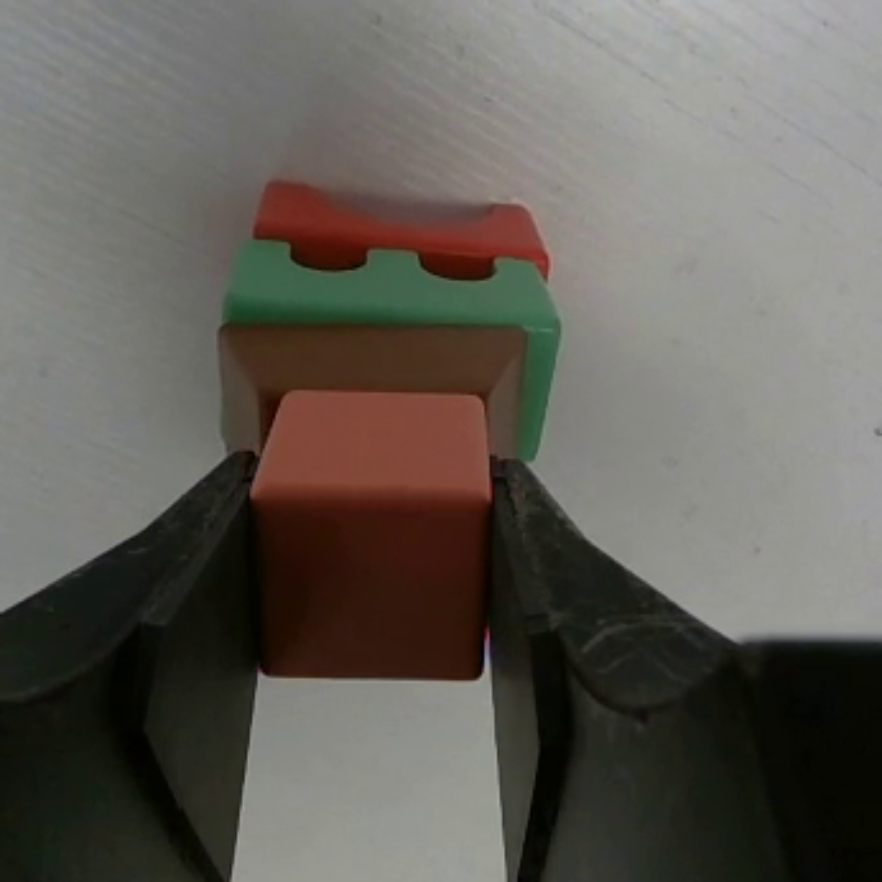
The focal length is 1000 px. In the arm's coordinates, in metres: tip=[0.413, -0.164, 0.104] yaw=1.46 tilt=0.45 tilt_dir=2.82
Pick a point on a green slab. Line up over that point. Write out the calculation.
Green slab: pixel (391, 291)
Spot straight below the gripper: (378, 479)
Offset right in the image ≈ 0.005 m
Offset up in the image ≈ 0.015 m
Image right, in the arm's axes = (cos(yaw), sin(yaw)) = (cos(1.46), sin(1.46)) = (0.111, 0.994)
Image up, in the arm's axes = (-sin(yaw), cos(yaw)) = (-0.994, 0.111)
Move = offset right × image right + offset up × image up = 0.005 × (0.111, 0.994) + 0.015 × (-0.994, 0.111) = (-0.014, 0.007) m
Goal = tip + move = (0.413, -0.164) + (-0.014, 0.007) = (0.399, -0.157) m
Distance to move = √((-0.014)² + 0.007²) = 0.016 m
Lined up already (within 0.02 m)? 0.016 < 0.02, so yes
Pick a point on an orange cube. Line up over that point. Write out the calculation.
Orange cube: pixel (373, 477)
Spot straight below the gripper: (378, 479)
Offset right in the image ≈ -0.001 m
Offset up in the image ≈ 0.012 m
Image right, in the arm's axes = (cos(yaw), sin(yaw)) = (cos(1.46), sin(1.46)) = (0.111, 0.994)
Image up, in the arm's axes = (-sin(yaw), cos(yaw)) = (-0.994, 0.111)
Move = offset right × image right + offset up × image up = -0.001 × (0.111, 0.994) + 0.012 × (-0.994, 0.111) = (-0.012, 0.000) m
Goal = tip + move = (0.413, -0.164) + (-0.012, 0.000) = (0.401, -0.164) m
Distance to move = √((-0.012)² + 0.000²) = 0.012 m
Lined up already (within 0.02 m)? 0.012 < 0.02, so yes
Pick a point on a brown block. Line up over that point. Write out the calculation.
Brown block: pixel (266, 363)
Spot straight below the gripper: (378, 479)
Offset right in the image ≈ -0.016 m
Offset up in the image ≈ 0.011 m
Image right, in the arm's axes = (cos(yaw), sin(yaw)) = (cos(1.46), sin(1.46)) = (0.111, 0.994)
Image up, in the arm's axes = (-sin(yaw), cos(yaw)) = (-0.994, 0.111)
Move = offset right × image right + offset up × image up = -0.016 × (0.111, 0.994) + 0.011 × (-0.994, 0.111) = (-0.013, -0.015) m
Goal = tip + move = (0.413, -0.164) + (-0.013, -0.015) = (0.400, -0.179) m
Distance to move = √((-0.013)² + (-0.015)²) = 0.01985 m
Lined up already (within 0.02 m)? 0.01985 < 0.02, so yes
